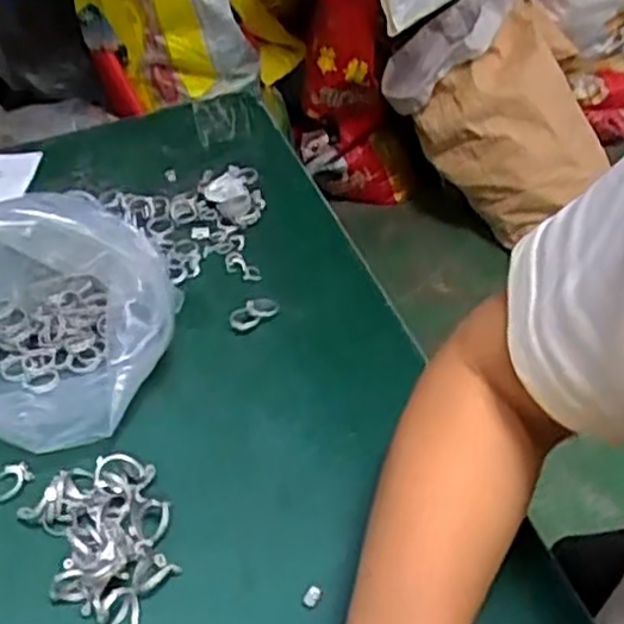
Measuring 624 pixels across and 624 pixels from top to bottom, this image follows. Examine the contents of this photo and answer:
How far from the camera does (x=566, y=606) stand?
40.4 cm

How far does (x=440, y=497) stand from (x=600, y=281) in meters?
0.111

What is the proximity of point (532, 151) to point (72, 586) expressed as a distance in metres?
1.422

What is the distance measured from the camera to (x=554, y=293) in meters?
0.338

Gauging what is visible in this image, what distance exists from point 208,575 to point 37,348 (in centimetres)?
21.4

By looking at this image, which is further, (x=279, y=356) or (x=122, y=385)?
(x=279, y=356)

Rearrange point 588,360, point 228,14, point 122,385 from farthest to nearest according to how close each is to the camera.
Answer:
1. point 228,14
2. point 122,385
3. point 588,360

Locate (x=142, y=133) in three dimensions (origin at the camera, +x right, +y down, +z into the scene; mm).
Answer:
(-160, -168, 765)

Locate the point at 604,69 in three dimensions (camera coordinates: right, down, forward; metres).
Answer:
(0.665, -0.553, 1.866)

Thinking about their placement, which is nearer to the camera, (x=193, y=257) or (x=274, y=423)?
(x=274, y=423)

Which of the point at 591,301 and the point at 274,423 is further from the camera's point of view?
the point at 274,423

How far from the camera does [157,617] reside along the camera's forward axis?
40.8cm

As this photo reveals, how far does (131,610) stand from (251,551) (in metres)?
0.067

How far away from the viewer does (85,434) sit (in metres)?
0.482

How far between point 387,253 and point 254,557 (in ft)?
4.248

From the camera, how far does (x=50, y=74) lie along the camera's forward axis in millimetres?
2045

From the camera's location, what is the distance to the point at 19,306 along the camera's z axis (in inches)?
22.91

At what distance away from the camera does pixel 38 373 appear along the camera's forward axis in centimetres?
53.6

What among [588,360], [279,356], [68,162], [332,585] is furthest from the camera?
[68,162]

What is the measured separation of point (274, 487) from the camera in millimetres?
466

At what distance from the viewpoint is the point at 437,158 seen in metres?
1.658

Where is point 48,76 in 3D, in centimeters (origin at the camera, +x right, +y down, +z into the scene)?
(-67.5, -60.2, 206.5)

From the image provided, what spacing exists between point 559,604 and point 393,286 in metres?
1.227
